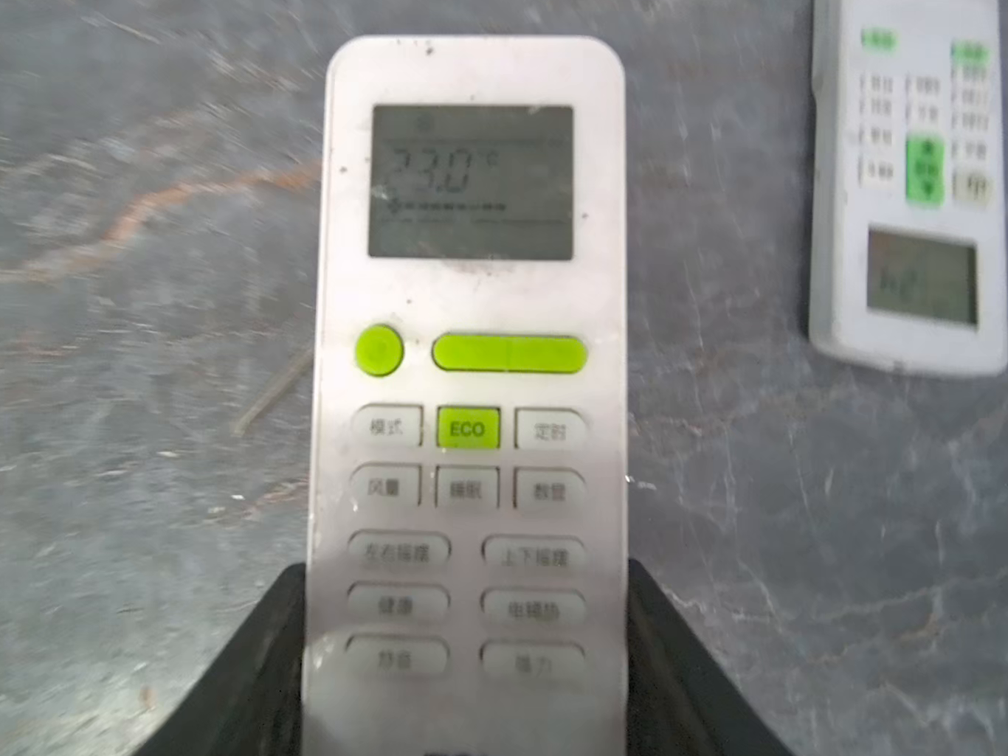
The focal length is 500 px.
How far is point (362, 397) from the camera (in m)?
0.087
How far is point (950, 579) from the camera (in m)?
0.158
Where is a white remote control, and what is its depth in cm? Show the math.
Location: (469, 536)
Opposite edges: (313, 407), (625, 407)
Apparent span = 625 − 313 = 312 px
Physical span ≈ 5.4 cm
Distance from the camera = focal length × physical span ÷ apparent span = 500 × 5.4 ÷ 312 = 8.7 cm
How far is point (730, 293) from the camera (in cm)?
17.6
